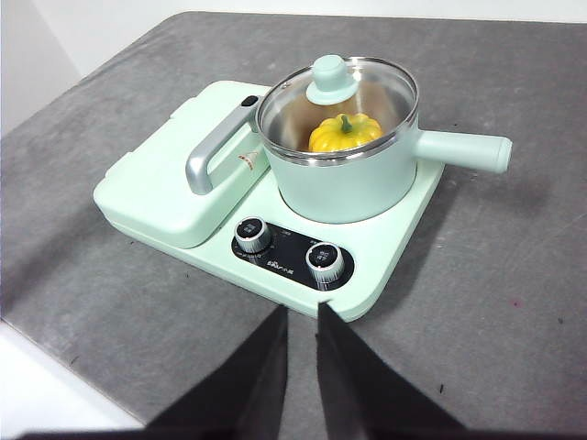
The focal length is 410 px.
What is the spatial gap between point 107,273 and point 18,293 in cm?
12.0

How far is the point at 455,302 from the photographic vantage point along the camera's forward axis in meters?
0.398

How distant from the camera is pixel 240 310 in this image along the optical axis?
44.1 cm

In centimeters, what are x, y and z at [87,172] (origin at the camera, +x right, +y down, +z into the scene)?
(-34.4, -7.4, 67.1)

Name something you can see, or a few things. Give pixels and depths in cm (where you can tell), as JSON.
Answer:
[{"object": "small steamer", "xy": [345, 189], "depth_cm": 38.1}, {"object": "pumpkin", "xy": [345, 135], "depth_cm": 43.0}, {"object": "glass lid", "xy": [330, 79]}]

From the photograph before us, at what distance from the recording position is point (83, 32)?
4.325 ft

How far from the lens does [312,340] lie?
402 mm

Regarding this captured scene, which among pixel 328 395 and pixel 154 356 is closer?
pixel 328 395

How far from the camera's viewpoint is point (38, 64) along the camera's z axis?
1.391 meters

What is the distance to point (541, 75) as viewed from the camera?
592 mm

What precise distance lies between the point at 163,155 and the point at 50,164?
335 mm

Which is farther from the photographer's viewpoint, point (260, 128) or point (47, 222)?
point (47, 222)

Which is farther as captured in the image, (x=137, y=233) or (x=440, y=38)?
(x=440, y=38)

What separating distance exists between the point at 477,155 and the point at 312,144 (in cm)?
16.6

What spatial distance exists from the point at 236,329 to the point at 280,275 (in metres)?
0.084

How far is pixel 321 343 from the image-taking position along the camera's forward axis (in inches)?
4.24

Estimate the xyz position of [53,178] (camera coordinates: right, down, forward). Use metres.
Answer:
(-0.405, -0.066, 0.681)

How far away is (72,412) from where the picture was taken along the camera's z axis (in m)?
0.404
